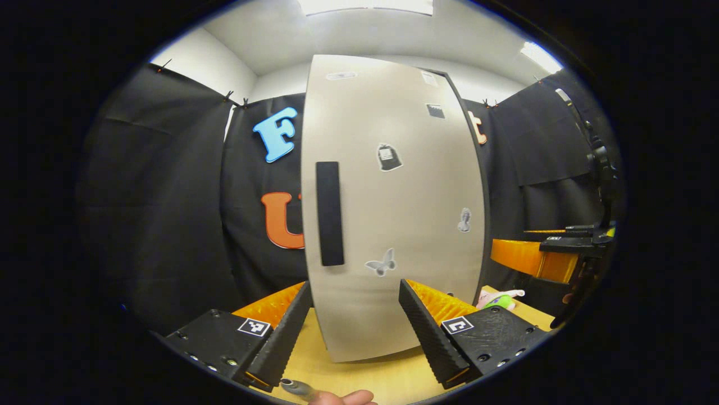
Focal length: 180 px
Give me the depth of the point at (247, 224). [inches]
28.3 in

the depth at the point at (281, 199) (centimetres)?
74.1 cm

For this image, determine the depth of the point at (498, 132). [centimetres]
82.1 cm

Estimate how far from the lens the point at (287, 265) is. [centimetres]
71.2 cm

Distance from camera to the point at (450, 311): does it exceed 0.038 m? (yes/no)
yes

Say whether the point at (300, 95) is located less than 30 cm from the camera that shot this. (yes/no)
no

